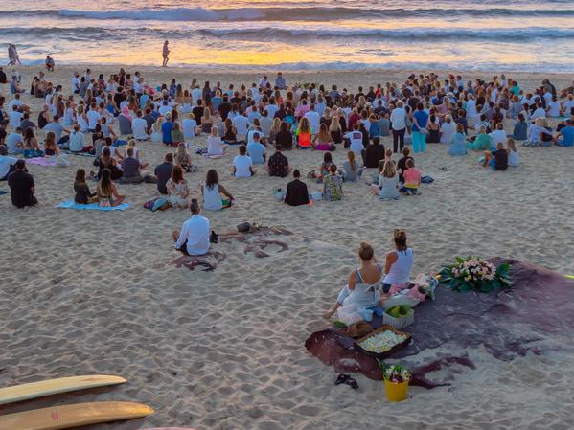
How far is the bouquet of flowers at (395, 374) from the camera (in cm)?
618.0
